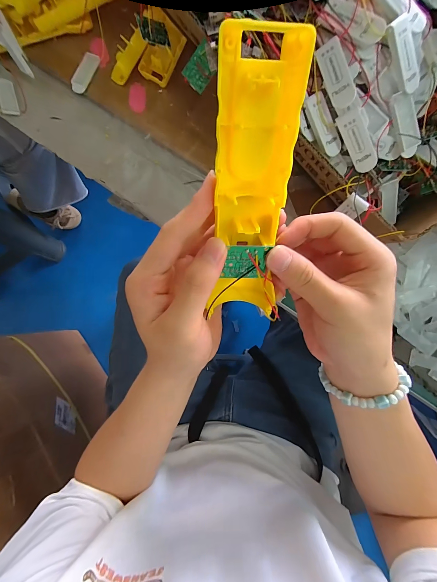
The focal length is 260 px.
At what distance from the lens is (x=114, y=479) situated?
0.261 m

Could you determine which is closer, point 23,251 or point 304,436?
point 304,436

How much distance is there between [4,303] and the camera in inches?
41.38

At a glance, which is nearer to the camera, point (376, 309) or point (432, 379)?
point (376, 309)

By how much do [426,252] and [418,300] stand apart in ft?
0.197

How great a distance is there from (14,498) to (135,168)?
1.790 feet

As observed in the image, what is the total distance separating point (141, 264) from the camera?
160 millimetres

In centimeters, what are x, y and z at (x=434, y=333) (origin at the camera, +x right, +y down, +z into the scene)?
(27.8, 5.5, 33.2)

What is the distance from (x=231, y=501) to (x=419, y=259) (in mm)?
366

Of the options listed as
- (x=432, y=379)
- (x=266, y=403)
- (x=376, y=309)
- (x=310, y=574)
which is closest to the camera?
(x=376, y=309)

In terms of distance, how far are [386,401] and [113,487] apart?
26.9 centimetres

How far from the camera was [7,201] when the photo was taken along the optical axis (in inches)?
36.24

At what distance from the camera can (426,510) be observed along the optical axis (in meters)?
0.242

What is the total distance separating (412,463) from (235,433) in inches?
8.86

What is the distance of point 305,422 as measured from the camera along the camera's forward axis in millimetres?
431

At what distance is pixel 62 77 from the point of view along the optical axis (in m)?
0.368

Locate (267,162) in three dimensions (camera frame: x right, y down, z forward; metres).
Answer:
(0.028, -0.074, 0.149)

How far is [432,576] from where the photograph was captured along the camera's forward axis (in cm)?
20.4

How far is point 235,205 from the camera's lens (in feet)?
0.539

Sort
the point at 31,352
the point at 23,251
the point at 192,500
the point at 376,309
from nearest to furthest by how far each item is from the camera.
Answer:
the point at 376,309 → the point at 192,500 → the point at 31,352 → the point at 23,251

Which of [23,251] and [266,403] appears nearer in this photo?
[266,403]

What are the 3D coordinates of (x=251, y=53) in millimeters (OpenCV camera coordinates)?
(30, -213, 231)

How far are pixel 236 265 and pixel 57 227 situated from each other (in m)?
1.066
